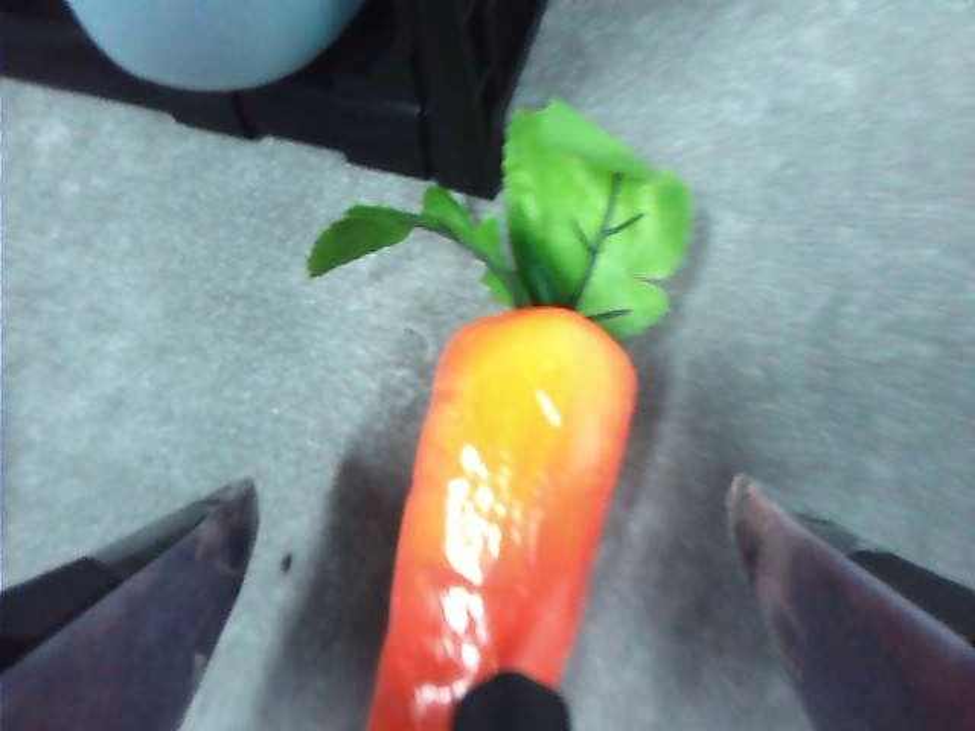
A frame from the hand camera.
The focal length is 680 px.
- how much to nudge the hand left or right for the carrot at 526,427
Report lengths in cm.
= 0.5 right
